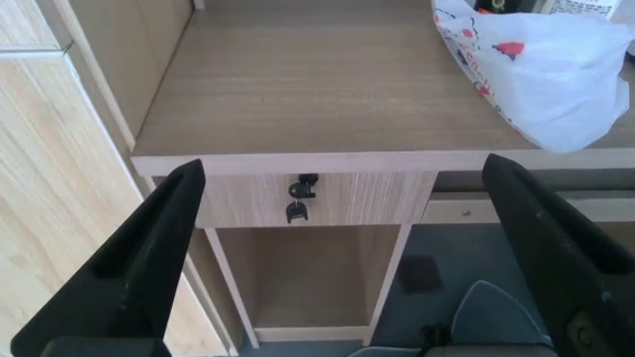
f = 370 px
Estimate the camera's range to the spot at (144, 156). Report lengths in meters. From the viewpoint of this photo, the spot at (144, 156) is 0.350 m away.
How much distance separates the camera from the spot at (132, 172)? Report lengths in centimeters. The z-distance from the camera to the spot at (132, 172) is 36.7 cm.
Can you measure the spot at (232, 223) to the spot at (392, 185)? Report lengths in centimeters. Measured point to point, the spot at (232, 223) and the spot at (392, 185) are 20.3 cm apart.
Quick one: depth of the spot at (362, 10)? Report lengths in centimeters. The distance between the lens and the spot at (362, 10) is 56.1 cm.
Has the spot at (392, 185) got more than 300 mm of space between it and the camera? yes
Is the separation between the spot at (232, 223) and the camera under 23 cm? no
